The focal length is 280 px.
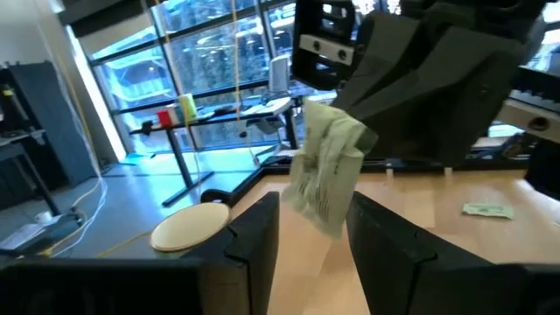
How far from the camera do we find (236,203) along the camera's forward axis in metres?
0.62

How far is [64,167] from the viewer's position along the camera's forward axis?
3880 millimetres

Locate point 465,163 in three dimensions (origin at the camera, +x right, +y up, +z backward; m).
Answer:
(0.351, -0.006, -0.537)

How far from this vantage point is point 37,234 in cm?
262.2

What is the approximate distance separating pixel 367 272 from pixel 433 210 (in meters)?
0.42

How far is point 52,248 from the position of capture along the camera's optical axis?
2452 mm

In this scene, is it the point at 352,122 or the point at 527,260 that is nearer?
the point at 352,122

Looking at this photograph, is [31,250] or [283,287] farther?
[31,250]

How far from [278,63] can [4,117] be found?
2.49 meters

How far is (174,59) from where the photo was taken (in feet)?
12.60

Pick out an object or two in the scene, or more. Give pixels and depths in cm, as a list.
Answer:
- crumpled white-green Stevia sachet (328, 171): 10.7 cm

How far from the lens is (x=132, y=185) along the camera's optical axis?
11.939 ft

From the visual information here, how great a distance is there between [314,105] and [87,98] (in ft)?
17.13

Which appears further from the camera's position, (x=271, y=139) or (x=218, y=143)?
(x=218, y=143)

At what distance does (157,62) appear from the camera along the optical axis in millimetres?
3997

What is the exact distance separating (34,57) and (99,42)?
800 mm

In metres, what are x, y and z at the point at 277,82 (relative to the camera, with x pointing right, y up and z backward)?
(-0.048, 0.803, -2.929)

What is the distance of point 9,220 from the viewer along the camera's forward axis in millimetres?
3035
